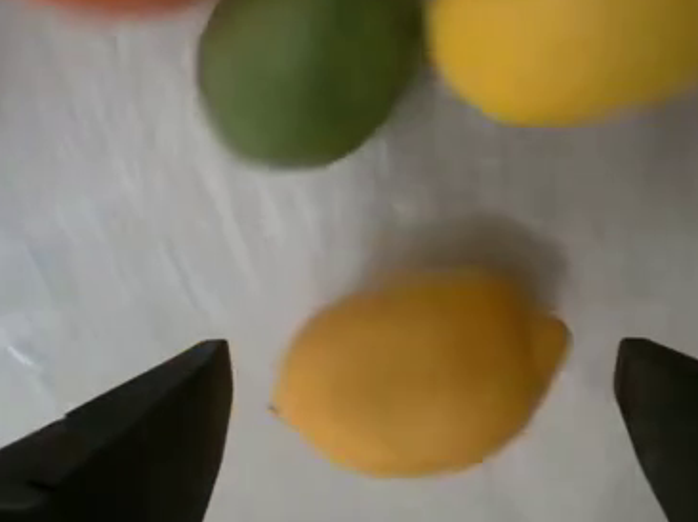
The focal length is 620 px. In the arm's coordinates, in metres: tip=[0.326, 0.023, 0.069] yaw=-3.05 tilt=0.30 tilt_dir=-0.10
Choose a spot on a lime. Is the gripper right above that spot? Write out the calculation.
Lime: at (306, 50)
Spot straight below the gripper: (451, 313)
Gap right in the image ≈ -0.027 m
Gap up in the image ≈ 0.055 m
Image right, in the arm's axes = (cos(yaw), sin(yaw)) = (cos(-3.05), sin(-3.05)) = (-0.996, -0.091)
Image up, in the arm's axes = (-sin(yaw), cos(yaw)) = (0.091, -0.996)
Move = gap right × image right + gap up × image up = -0.027 × (-0.996, -0.091) + 0.055 × (0.091, -0.996) = (0.032, -0.052) m
Goal = tip + move = (0.326, 0.023) + (0.032, -0.052) = (0.358, -0.029) m
Distance to move = √(0.032² + (-0.052)²) = 0.061 m
Lined up (within 0.02 m)? 0.061 ≥ 0.02, so no
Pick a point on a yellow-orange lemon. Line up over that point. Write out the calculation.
Yellow-orange lemon: at (416, 372)
Spot straight below the gripper: (451, 313)
Gap right in the image ≈ -0.005 m
Gap up in the image ≈ -0.011 m
Image right, in the arm's axes = (cos(yaw), sin(yaw)) = (cos(-3.05), sin(-3.05)) = (-0.996, -0.091)
Image up, in the arm's axes = (-sin(yaw), cos(yaw)) = (0.091, -0.996)
Move = gap right × image right + gap up × image up = -0.005 × (-0.996, -0.091) + (-0.011) × (0.091, -0.996) = (0.004, 0.011) m
Goal = tip + move = (0.326, 0.023) + (0.004, 0.011) = (0.330, 0.034) m
Distance to move = √(0.004² + 0.011²) = 0.012 m
Lined up to begin with (within 0.02 m)? 0.012 < 0.02, so yes
